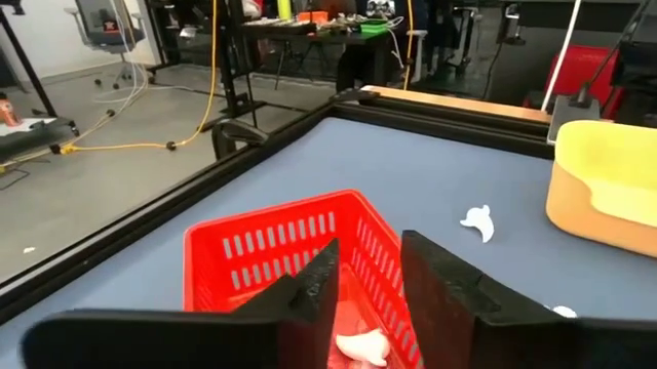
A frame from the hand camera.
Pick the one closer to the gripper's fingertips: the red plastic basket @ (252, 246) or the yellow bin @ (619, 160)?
red plastic basket

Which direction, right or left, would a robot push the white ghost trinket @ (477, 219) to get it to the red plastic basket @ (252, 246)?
left

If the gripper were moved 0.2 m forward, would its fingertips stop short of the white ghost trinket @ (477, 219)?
no

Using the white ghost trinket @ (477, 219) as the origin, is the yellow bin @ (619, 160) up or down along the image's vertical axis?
up

